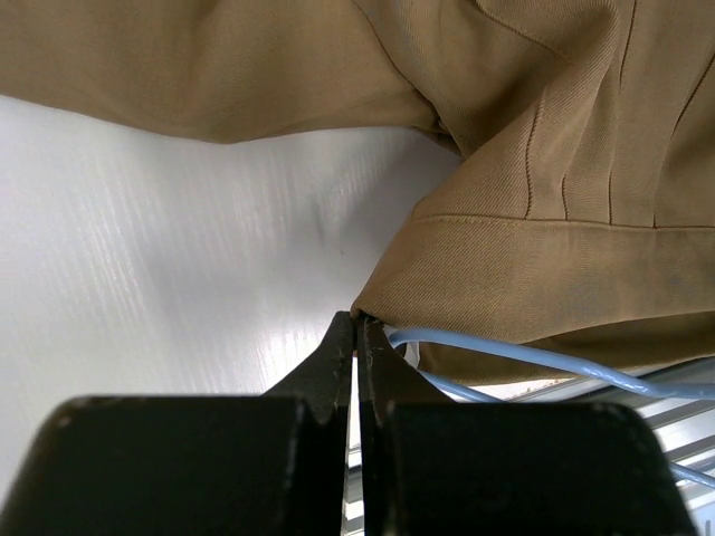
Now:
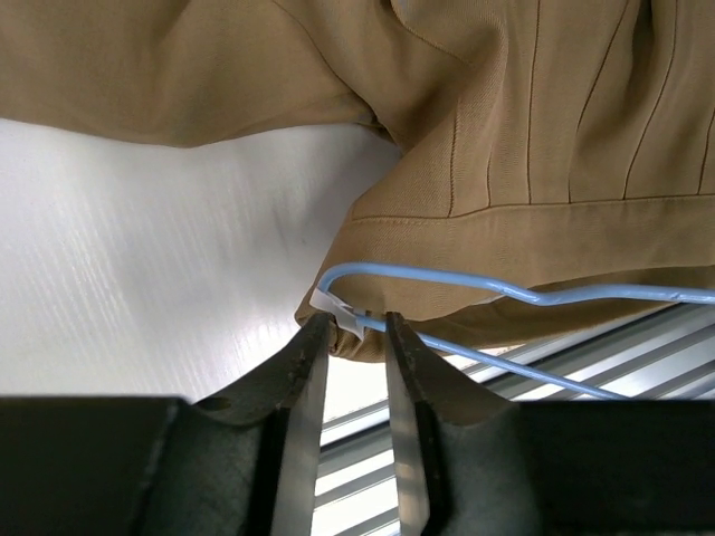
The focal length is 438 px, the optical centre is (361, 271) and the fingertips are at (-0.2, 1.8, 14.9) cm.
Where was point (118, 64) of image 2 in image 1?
[153, 46]
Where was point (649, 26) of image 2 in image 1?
out of view
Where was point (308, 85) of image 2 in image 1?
[366, 81]
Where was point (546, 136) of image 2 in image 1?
[632, 148]
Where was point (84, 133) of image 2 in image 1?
[111, 121]
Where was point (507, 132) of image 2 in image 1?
[592, 136]
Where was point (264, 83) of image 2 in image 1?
[315, 76]
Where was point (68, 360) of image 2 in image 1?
[81, 363]
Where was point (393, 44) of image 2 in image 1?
[471, 34]
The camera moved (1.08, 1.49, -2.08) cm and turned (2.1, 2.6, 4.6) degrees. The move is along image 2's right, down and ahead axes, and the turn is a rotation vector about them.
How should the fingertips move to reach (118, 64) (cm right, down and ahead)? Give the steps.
Match in image 1: (153, 46)
Lens distortion: small
With the camera's turn undone = (153, 46) rotated by (-2.1, -2.6, -4.6) degrees = (115, 79)
Disparity in y = 79 - 64 = 15 px
Pixels from centre = 79 - 271 = -192 px
Depth = (focal length · move down - pixels from centre · move ahead) / disparity = (438 · 1.49 - (-192) · (-2.08)) / 15 = (652.62 - 399.36) / 15 = 253.26 / 15 = 16.9 cm
Right of the camera ≈ -9.5 cm
Down from the camera ≈ -8.1 cm
Offset = (right, down, depth) - fingertips = (-9.5, -8.1, 16.9) - (-0.2, 1.8, 14.9) = (-9.3, -9.9, 2.0) cm
Between the fingers? no
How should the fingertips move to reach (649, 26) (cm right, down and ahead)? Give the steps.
Match in image 1: out of view, so can't triangulate
Depth by eye ≈ 21.4 cm
Right of the camera ≈ 14.3 cm
Down from the camera ≈ -12.1 cm
Offset = (right, down, depth) - fingertips = (14.3, -12.1, 21.4) - (-0.2, 1.8, 14.9) = (14.5, -13.9, 6.5) cm
Between the fingers? no
